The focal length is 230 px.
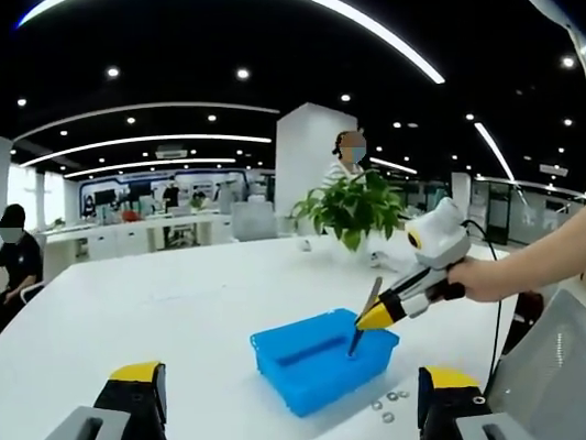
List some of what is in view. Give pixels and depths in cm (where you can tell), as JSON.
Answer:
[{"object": "mesh chair", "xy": [545, 376]}, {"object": "potted plant", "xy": [353, 206], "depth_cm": 69.3}, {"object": "tweezers", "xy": [355, 341], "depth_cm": 28.2}]

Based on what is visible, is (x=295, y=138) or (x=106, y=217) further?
(x=106, y=217)

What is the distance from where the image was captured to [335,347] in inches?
12.46

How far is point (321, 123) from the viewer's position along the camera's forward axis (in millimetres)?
2982

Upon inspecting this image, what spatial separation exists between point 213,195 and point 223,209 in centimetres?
210.6

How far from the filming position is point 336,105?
3282 mm

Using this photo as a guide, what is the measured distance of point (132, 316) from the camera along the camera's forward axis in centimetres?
37.4

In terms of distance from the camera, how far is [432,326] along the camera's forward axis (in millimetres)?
359

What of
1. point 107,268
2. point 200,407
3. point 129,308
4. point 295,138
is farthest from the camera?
point 295,138

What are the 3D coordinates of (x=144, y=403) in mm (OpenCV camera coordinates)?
(-56, 64, 52)

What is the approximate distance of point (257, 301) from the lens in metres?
0.492

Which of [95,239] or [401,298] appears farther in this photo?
[95,239]

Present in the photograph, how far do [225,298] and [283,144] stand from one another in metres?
3.279

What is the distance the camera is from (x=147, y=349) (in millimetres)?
278

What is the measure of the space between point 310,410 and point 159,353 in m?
0.245

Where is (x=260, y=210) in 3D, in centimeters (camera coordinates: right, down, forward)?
(-33.7, -9.9, 238.2)

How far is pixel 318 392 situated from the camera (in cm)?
18.5

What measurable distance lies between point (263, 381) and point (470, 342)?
14.28 inches
